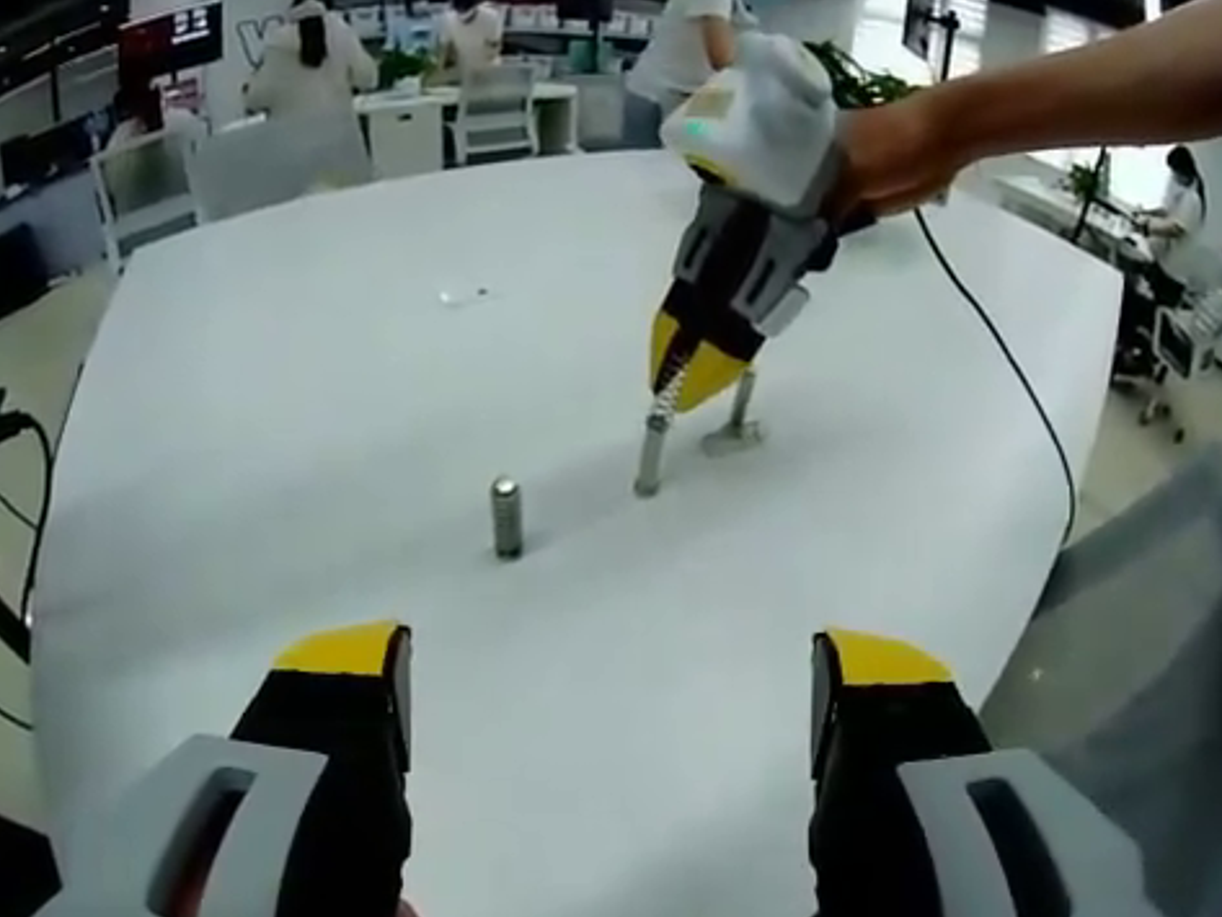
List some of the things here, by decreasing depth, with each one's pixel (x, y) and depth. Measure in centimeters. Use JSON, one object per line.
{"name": "green potted plant", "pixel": [396, 68], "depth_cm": 297.8}
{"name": "white desk", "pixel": [556, 104], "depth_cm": 292.6}
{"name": "white office chair", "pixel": [494, 120], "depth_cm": 280.1}
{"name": "white office chair", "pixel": [244, 169], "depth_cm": 91.7}
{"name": "silver metal bolt", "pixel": [737, 432], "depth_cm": 41.0}
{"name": "silver metal cylinder", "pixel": [647, 481], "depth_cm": 35.0}
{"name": "silver metal cylinder", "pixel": [505, 492], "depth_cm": 27.4}

